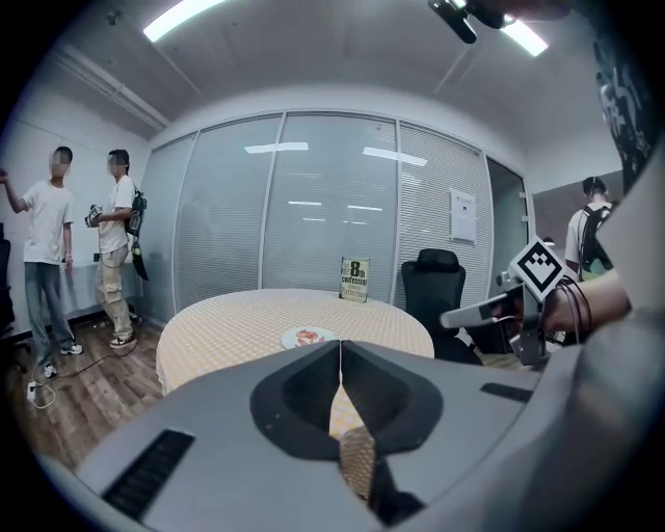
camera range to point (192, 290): 124.5 centimeters
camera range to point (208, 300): 62.8 centimeters
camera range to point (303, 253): 123.8 centimeters
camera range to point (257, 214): 121.7 centimeters
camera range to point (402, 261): 124.4 centimeters
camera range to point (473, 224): 123.0 centimeters
